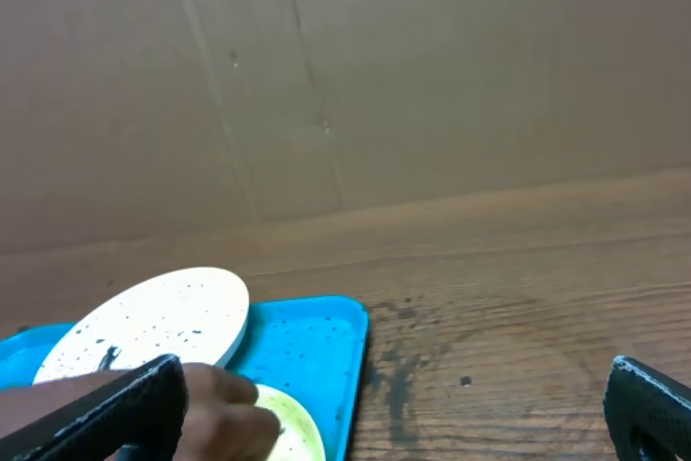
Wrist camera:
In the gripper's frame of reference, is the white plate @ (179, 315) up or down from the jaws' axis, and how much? Down by 19.9 cm.
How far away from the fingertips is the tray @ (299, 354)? 30.3 cm.
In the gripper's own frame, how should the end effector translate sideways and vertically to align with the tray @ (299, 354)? Left by 8.2 cm, down by 19.1 cm.
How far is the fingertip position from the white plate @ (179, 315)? 40.9 cm.
